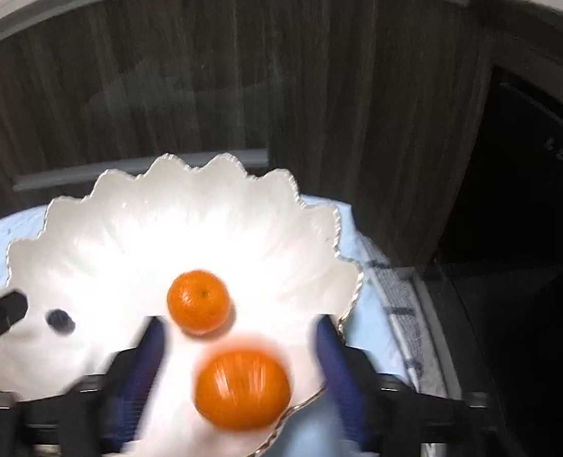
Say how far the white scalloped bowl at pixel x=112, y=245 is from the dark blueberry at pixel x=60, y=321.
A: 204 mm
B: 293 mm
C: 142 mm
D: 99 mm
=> D
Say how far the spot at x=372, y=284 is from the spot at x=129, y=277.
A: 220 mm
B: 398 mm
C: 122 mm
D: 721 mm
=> A
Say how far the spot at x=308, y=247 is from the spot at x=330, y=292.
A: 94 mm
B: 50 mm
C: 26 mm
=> B
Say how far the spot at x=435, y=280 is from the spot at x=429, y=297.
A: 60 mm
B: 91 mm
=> A
